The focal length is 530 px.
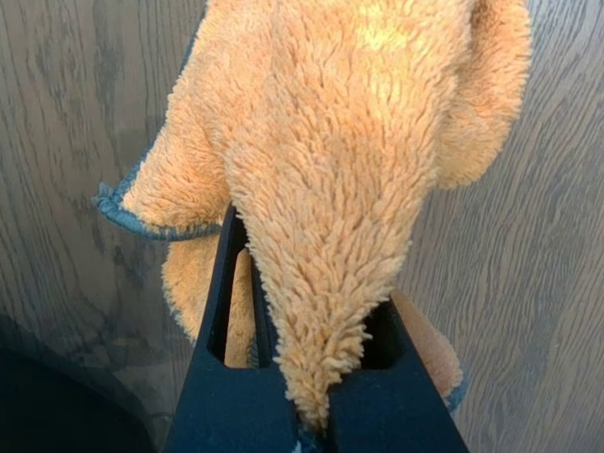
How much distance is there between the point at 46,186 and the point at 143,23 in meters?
0.166

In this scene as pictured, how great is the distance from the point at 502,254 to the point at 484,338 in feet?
0.275

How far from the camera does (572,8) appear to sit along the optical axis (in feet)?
1.194

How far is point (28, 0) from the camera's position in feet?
1.216

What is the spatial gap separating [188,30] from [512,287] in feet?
1.086

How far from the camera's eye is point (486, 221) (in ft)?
1.404

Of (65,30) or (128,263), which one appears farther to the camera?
(128,263)

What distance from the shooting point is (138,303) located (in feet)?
1.587

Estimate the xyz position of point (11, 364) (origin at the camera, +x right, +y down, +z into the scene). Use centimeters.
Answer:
(-26.5, 12.7, 45.4)

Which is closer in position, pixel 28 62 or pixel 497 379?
pixel 28 62

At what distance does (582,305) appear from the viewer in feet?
1.510

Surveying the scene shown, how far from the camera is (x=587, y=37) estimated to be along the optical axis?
14.63 inches

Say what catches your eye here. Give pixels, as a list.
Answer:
- orange fuzzy cloth [348, 88]

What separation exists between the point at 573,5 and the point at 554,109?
0.226 ft

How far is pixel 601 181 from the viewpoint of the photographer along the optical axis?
414mm

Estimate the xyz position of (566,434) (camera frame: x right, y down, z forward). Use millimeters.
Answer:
(250, 198, 526)

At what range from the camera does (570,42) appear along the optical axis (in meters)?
0.373
